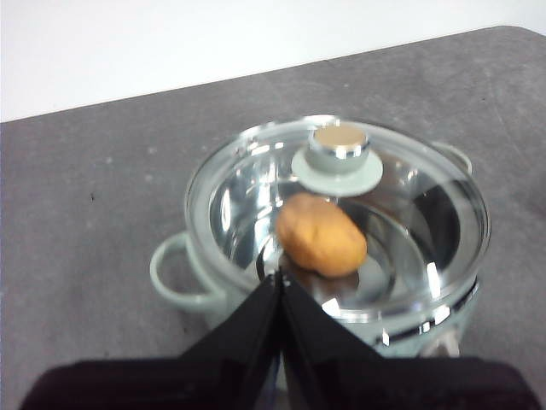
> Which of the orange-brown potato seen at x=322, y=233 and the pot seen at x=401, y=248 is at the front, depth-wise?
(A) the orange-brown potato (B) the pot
(A) the orange-brown potato
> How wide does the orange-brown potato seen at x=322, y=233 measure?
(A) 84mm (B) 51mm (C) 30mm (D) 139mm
(A) 84mm
